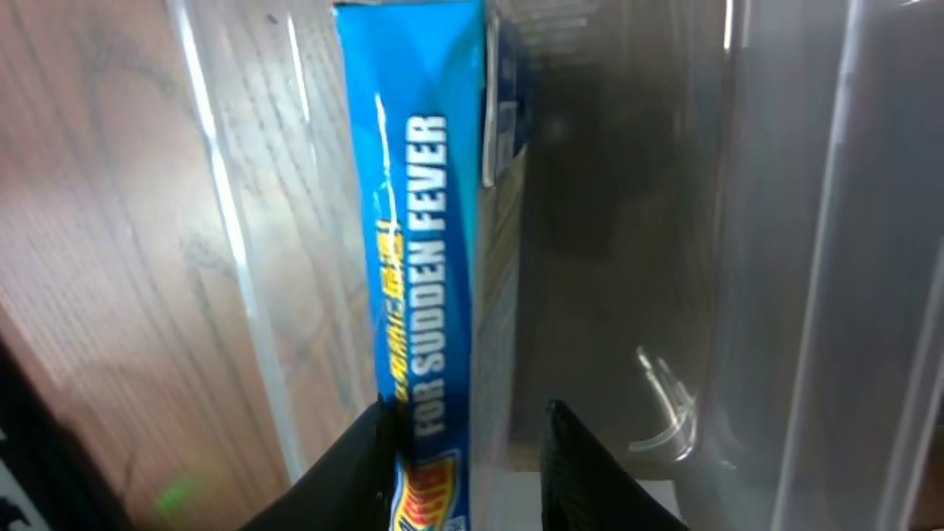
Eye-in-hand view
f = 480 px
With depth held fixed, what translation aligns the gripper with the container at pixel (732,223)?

0.096 meters right; 0.013 meters up

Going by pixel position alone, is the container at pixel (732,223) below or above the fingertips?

above

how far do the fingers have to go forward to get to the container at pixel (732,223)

0.093 meters

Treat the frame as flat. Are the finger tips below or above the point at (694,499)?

above

